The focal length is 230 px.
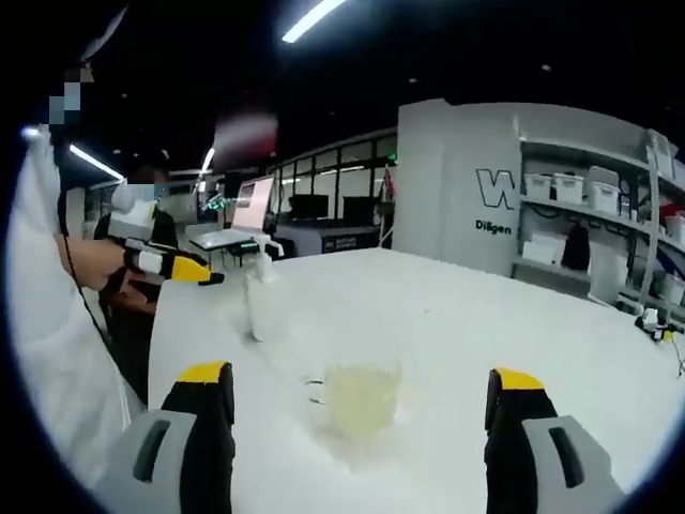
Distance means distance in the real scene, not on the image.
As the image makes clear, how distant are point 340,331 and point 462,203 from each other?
2.388 metres

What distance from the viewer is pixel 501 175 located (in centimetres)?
189.7

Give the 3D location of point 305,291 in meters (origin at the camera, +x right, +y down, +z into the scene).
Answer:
(-0.141, 0.089, 0.671)

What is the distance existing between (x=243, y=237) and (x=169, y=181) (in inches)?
187.39

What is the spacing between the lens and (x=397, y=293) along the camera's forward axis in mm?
687

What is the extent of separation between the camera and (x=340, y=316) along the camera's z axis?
52.3cm

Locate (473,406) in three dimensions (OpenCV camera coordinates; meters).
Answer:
(0.170, 0.201, 0.235)

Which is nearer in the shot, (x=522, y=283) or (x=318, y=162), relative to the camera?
(x=522, y=283)

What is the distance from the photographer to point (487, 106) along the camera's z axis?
1782 mm

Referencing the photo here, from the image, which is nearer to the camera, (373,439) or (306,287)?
(373,439)

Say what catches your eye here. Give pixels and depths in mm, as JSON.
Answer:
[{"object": "cup", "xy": [359, 398], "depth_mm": 193}, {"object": "bottle", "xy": [260, 300], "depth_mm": 386}]

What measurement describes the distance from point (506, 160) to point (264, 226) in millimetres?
2405

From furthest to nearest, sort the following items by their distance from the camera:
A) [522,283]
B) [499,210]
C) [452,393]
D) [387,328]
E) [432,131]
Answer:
[432,131]
[499,210]
[522,283]
[387,328]
[452,393]

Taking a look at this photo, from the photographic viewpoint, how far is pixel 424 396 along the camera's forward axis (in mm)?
269

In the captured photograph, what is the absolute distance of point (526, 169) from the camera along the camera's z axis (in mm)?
1635

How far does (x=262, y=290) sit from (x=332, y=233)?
2.351m

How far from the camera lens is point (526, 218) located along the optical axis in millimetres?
1741

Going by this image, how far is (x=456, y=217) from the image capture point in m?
2.382
